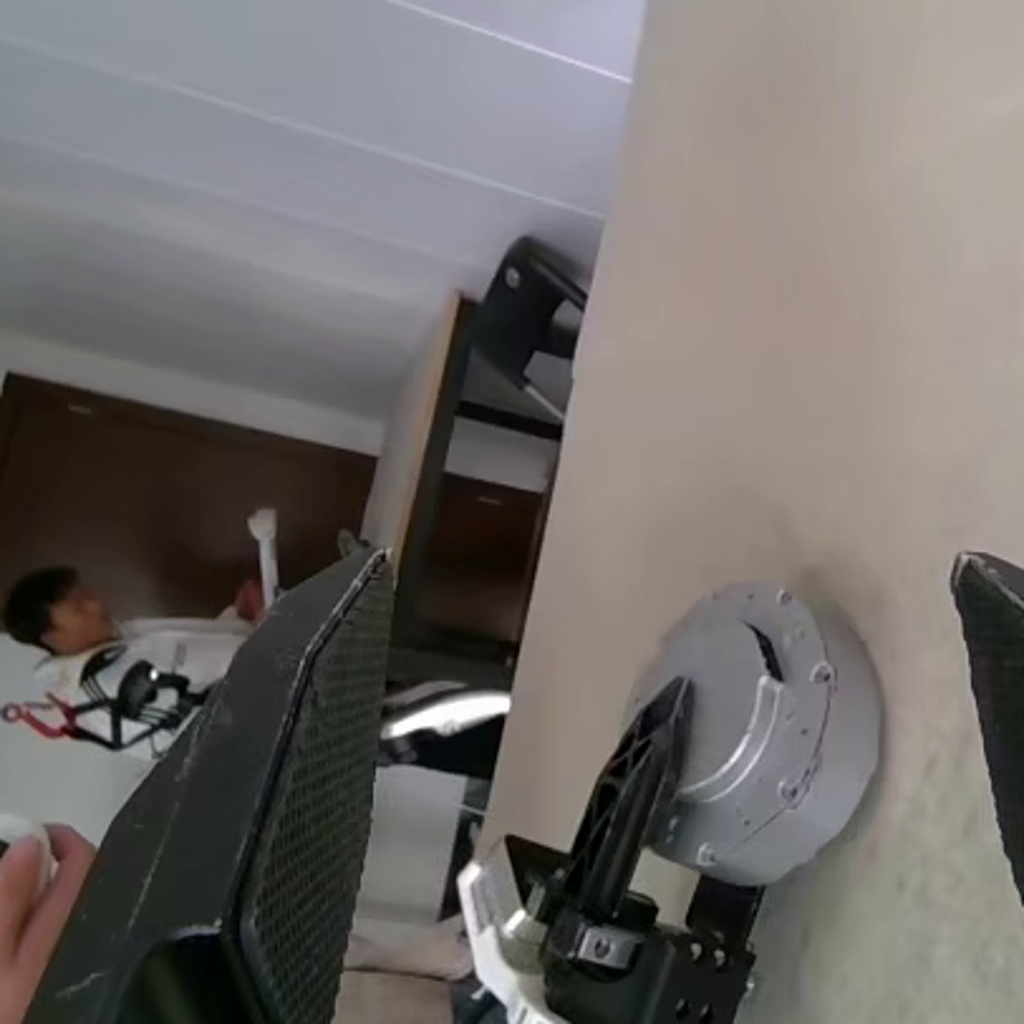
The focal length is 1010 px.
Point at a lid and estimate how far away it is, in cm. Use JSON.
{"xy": [778, 704], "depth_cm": 29.8}
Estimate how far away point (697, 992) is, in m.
0.289
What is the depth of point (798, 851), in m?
0.294
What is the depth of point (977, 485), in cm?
28.4
